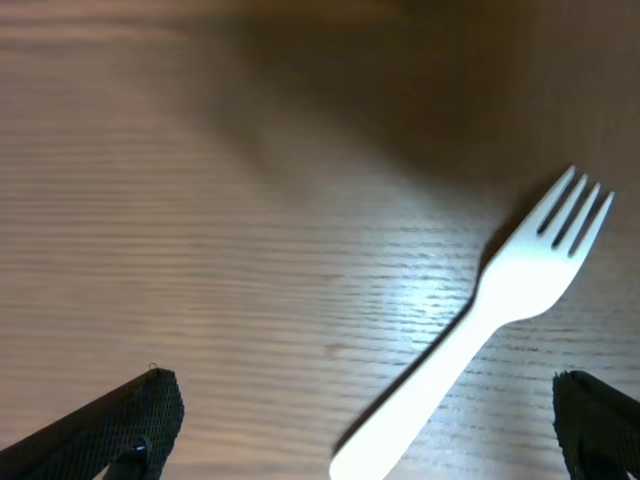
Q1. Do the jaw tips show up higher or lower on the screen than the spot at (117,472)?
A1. Higher.

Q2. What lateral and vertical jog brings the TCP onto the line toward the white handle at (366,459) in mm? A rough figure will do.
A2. Right: 2 millimetres, down: 96 millimetres.

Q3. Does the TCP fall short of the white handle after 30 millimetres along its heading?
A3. Yes.

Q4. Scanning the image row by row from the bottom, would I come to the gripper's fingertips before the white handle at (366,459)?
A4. No.

